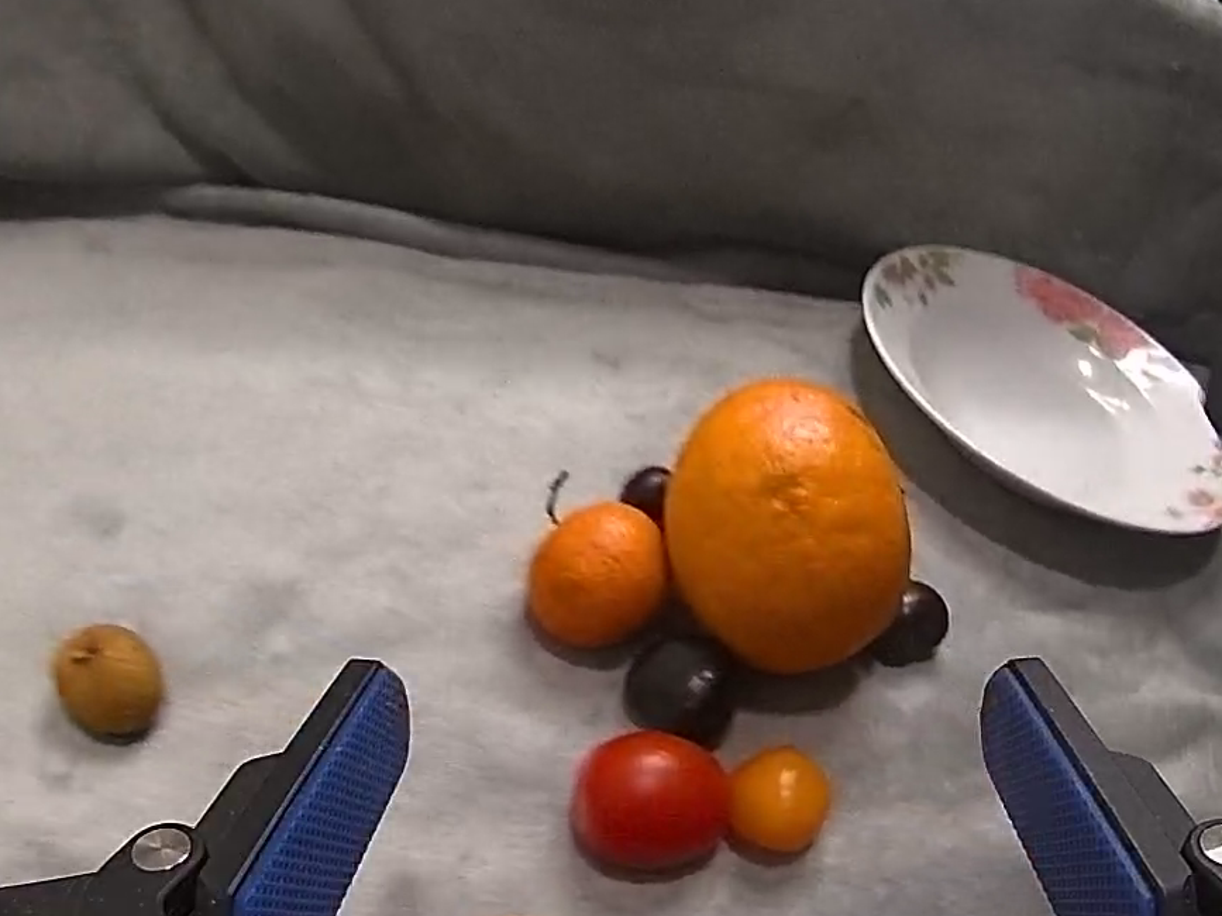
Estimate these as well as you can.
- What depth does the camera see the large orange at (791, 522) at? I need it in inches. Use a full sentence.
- Measured from the camera, the large orange at (791, 522) is 7.3 in away.
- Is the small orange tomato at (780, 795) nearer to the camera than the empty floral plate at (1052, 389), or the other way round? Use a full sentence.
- Of the empty floral plate at (1052, 389) and the small orange tomato at (780, 795), the one in front from the camera's view is the small orange tomato.
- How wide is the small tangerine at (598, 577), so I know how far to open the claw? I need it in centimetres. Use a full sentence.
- The width across the small tangerine at (598, 577) works out to 3.4 cm.
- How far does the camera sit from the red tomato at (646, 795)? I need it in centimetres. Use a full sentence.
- Measured from the camera, the red tomato at (646, 795) is 16.1 cm away.
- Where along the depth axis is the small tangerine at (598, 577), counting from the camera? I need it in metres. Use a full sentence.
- The small tangerine at (598, 577) is at a depth of 0.198 m.
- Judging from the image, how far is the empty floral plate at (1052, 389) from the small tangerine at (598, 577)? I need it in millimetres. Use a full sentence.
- The empty floral plate at (1052, 389) and the small tangerine at (598, 577) sit about 251 mm from each other.
